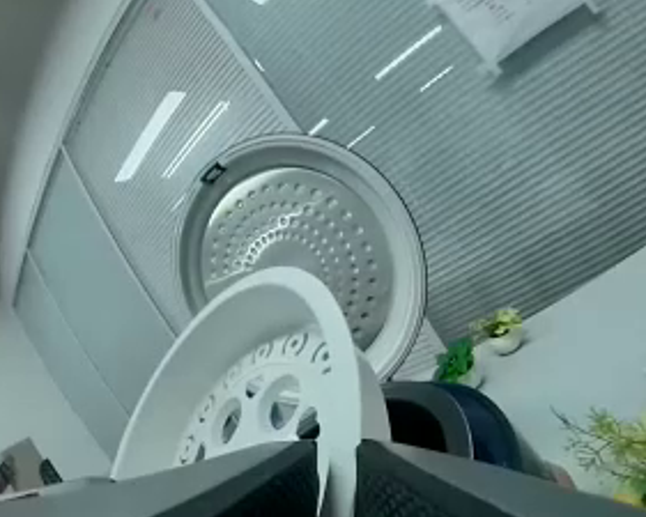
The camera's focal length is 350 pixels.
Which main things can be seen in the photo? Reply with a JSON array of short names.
["white plastic basket with holes", "round metal lid with dimples", "gripper fingers", "small potted plants", "ribbed glass wall", "dark rounded container", "white surface"]
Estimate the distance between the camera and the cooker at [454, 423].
approx. 18.8 cm
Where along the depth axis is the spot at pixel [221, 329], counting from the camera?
approx. 21.7 cm
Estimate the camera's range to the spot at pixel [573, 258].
approx. 80.9 cm
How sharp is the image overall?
The image is rather soft and slightly blurry, with little fine detail.
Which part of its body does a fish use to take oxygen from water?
A fish uses its gills to take oxygen from water.
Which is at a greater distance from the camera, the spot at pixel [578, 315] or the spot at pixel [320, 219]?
the spot at pixel [578, 315]
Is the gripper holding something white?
Yes, a white item with holes in it is held between the gripper's fingers.
